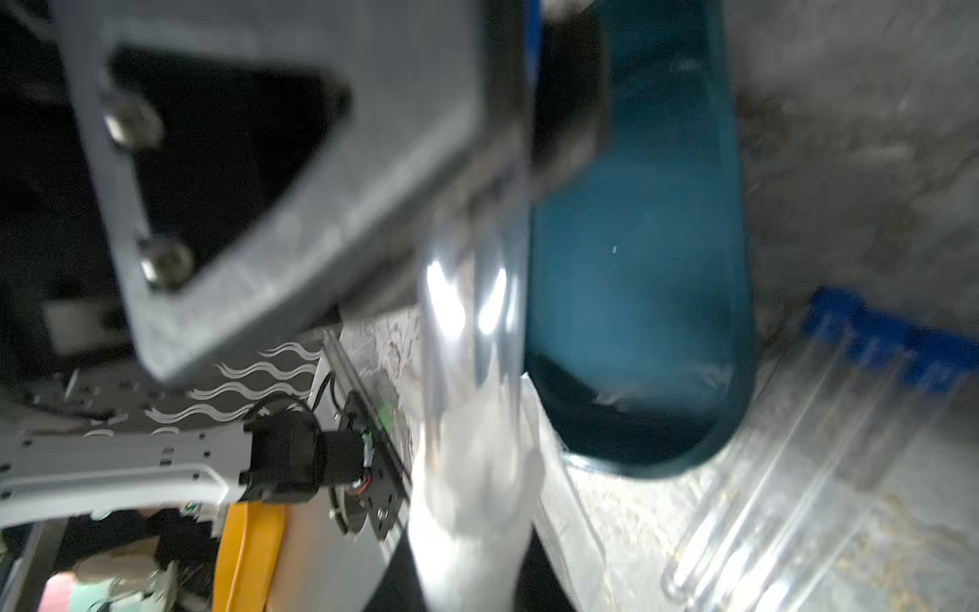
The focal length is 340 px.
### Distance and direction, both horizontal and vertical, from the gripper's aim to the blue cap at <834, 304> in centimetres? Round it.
Slide 15 cm to the right and 2 cm up.

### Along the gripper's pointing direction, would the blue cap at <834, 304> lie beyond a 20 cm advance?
nope

